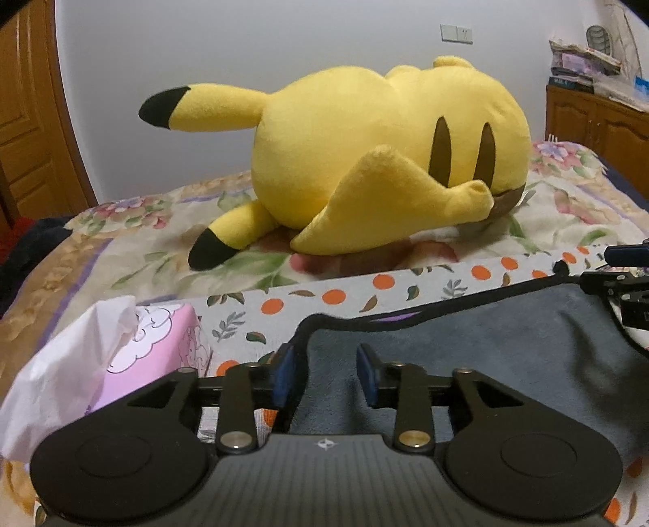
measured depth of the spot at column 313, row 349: 8 inches
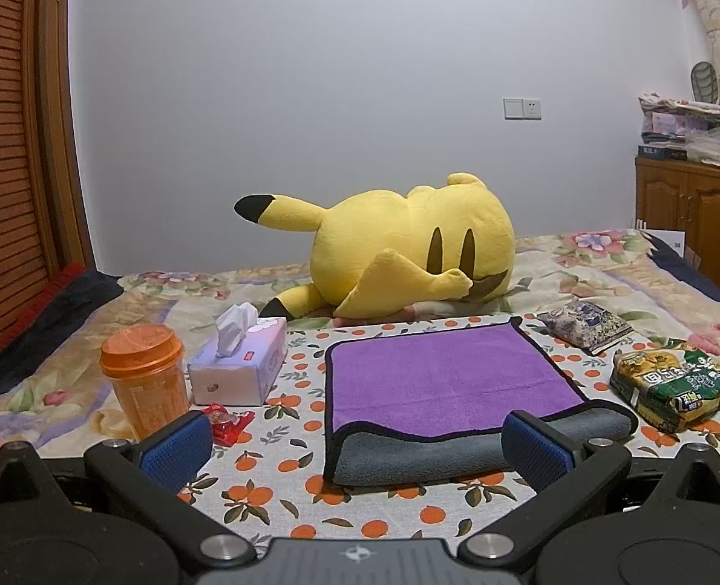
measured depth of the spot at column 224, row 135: 68 inches
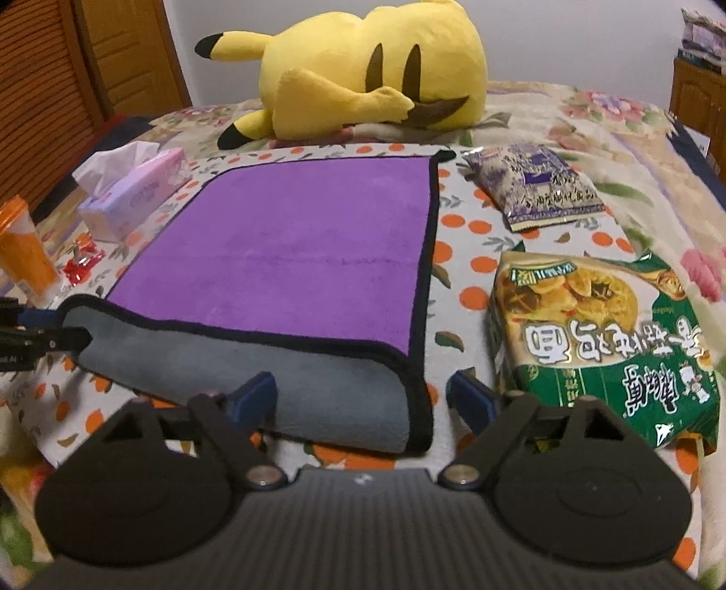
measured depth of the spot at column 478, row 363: 7 inches
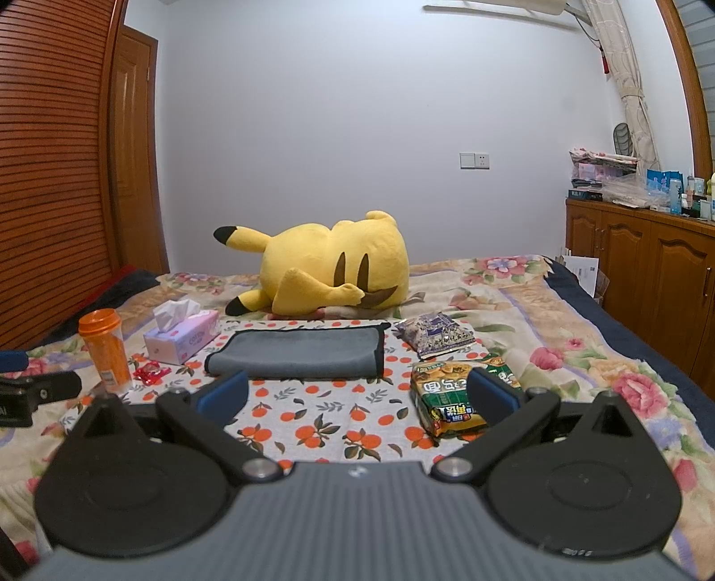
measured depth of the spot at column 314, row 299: 29 inches
